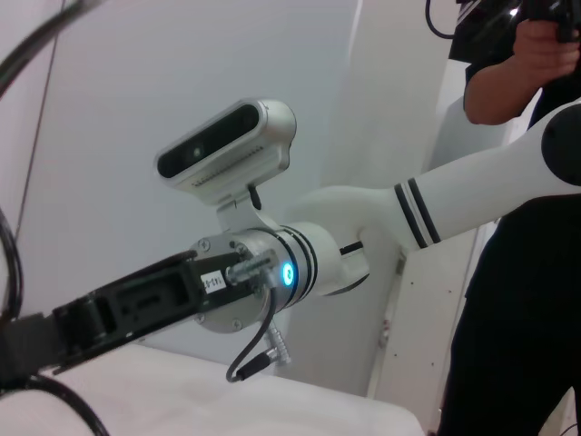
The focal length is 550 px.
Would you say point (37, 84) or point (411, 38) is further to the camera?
point (411, 38)

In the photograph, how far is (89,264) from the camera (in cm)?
77.2

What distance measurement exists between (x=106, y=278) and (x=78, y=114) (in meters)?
0.232

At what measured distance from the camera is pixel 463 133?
2025 millimetres

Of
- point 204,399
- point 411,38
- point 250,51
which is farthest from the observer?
point 411,38

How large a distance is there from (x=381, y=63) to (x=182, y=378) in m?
1.261

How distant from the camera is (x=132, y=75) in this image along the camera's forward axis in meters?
0.776

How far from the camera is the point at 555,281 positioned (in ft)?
2.866

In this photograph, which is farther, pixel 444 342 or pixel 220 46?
pixel 444 342

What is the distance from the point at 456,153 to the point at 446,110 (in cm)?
18.6

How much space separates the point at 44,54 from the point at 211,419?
542 millimetres

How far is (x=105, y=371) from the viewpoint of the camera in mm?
647

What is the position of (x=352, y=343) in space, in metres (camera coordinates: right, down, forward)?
(0.224, 0.407, 1.822)

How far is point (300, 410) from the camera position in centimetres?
66.2

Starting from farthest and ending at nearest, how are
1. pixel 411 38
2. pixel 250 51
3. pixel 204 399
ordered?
pixel 411 38 > pixel 250 51 > pixel 204 399

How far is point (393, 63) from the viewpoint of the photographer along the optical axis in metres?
1.685

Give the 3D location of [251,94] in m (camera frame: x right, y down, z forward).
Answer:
(-0.046, -0.174, 0.764)

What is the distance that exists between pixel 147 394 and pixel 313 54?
48.3cm

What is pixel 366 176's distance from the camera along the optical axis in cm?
172.5

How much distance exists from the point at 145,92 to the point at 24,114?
161mm

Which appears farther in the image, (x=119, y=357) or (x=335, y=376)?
(x=335, y=376)

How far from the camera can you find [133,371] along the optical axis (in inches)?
26.32

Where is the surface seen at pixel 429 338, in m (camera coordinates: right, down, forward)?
(0.460, 0.375, 1.761)
